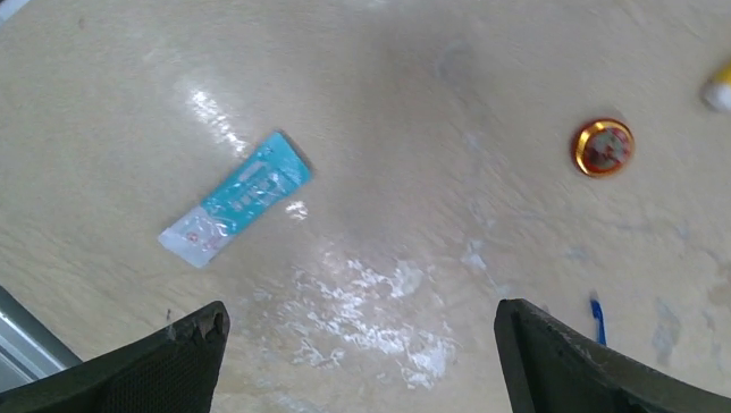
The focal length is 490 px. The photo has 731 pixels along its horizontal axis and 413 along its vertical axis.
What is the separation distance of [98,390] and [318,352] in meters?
0.170

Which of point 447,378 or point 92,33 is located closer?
point 92,33

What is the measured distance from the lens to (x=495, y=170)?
0.213 meters

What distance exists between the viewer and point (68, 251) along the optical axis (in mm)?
232

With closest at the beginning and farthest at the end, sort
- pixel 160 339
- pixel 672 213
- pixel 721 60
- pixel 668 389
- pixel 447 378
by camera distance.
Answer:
pixel 668 389, pixel 160 339, pixel 721 60, pixel 672 213, pixel 447 378

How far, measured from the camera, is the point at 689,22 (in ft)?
0.624

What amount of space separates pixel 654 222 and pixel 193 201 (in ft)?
0.693

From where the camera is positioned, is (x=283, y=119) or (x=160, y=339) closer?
(x=160, y=339)

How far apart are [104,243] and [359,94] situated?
135 millimetres

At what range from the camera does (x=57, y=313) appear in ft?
0.799

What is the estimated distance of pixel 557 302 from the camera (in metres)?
0.234

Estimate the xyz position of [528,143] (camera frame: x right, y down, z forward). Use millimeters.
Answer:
(71, -27, 208)

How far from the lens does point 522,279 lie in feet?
0.755

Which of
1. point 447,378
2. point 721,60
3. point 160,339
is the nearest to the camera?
point 160,339

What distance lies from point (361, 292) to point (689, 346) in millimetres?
175

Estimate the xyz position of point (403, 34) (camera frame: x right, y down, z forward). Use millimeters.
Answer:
(15, -68, 196)

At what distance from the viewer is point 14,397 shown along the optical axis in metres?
0.080

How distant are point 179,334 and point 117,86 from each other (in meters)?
0.132

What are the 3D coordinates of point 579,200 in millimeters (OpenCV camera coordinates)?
(98, -3, 216)

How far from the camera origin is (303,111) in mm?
207

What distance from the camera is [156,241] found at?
22.9cm

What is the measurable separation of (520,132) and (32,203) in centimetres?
21.7

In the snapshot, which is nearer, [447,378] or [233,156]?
[233,156]
